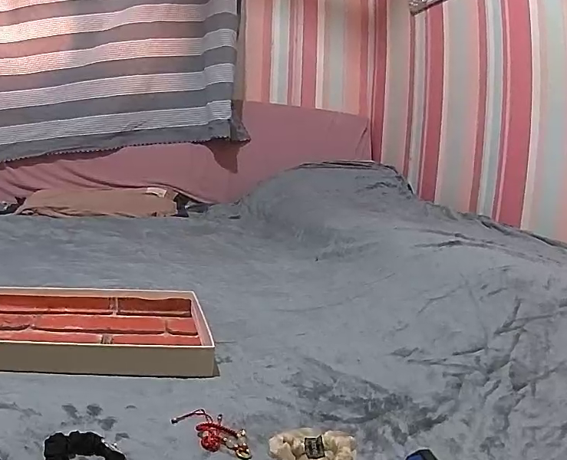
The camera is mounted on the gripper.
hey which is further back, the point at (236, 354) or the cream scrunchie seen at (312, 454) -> The point at (236, 354).
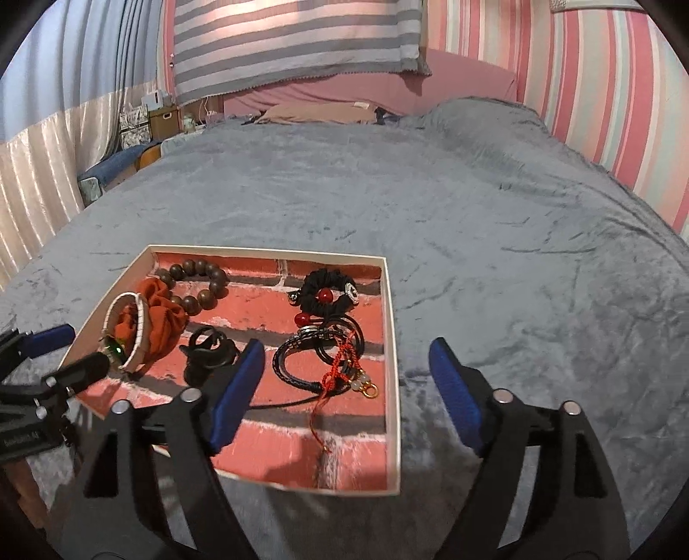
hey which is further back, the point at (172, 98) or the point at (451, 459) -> The point at (172, 98).
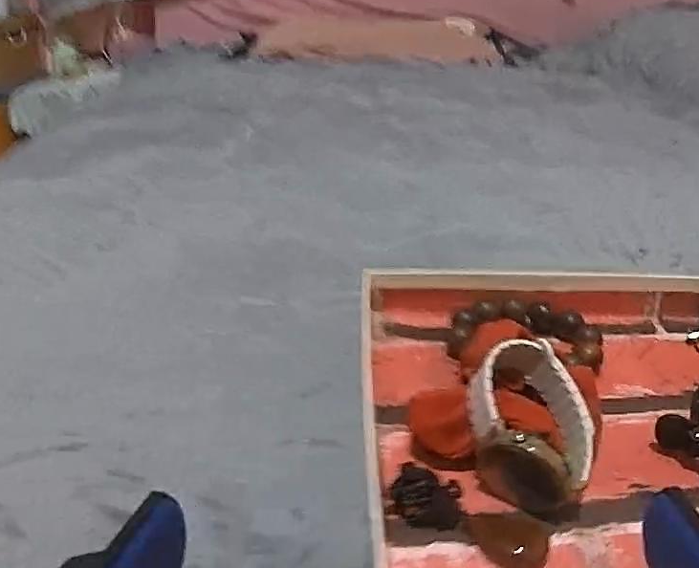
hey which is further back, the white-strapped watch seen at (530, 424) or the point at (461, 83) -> The point at (461, 83).
